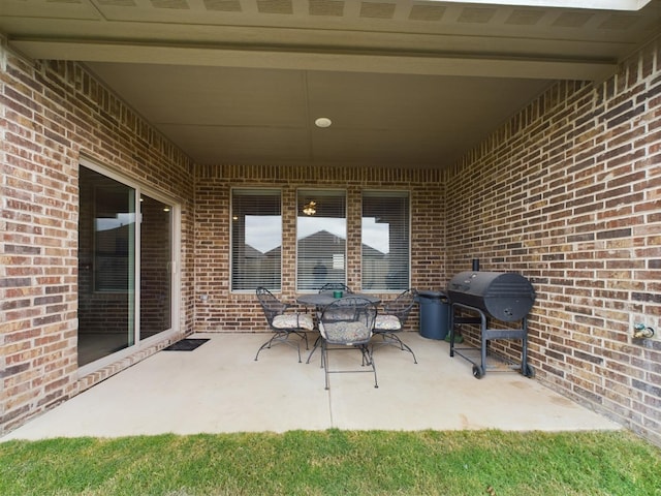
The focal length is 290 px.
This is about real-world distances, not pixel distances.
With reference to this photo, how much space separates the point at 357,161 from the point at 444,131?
4.78 ft

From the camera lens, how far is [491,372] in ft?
10.0

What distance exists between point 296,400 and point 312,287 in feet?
8.76

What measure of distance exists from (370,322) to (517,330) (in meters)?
1.52

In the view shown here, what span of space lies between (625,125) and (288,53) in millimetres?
2524

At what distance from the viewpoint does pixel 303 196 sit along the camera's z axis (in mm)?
5090

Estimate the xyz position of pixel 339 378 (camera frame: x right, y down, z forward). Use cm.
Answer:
(9, 131, 288)

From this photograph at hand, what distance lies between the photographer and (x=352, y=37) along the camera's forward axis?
1.93 m

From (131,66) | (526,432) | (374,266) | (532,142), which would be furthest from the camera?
(374,266)

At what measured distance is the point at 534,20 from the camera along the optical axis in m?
1.76

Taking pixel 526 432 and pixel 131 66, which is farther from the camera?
pixel 131 66

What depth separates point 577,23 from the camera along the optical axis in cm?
179

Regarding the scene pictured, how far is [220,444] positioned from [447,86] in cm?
346

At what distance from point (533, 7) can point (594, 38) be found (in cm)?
66

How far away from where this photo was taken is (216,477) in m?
1.56

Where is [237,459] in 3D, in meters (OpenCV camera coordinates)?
(-0.55, 1.25, 1.70)

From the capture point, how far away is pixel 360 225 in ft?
16.7

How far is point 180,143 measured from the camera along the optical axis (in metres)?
4.09

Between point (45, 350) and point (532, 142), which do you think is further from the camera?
point (532, 142)

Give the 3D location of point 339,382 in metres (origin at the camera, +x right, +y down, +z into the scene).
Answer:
(0.08, 1.30, 2.78)

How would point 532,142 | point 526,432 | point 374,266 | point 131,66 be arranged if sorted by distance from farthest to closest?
point 374,266
point 532,142
point 131,66
point 526,432

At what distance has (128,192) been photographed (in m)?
3.44

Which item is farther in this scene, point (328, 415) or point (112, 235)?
point (112, 235)
